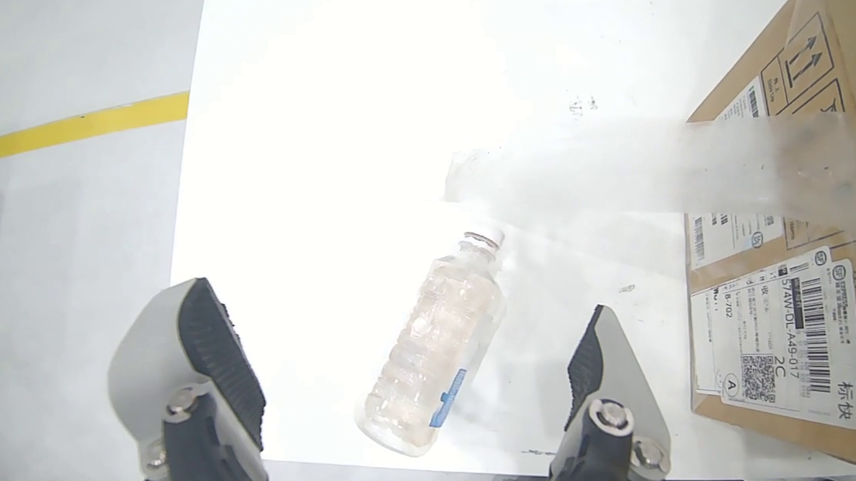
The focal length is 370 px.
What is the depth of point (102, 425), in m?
1.045
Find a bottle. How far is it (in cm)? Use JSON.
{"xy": [438, 351], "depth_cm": 26.2}
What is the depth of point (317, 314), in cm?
34.5
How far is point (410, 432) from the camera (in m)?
0.261
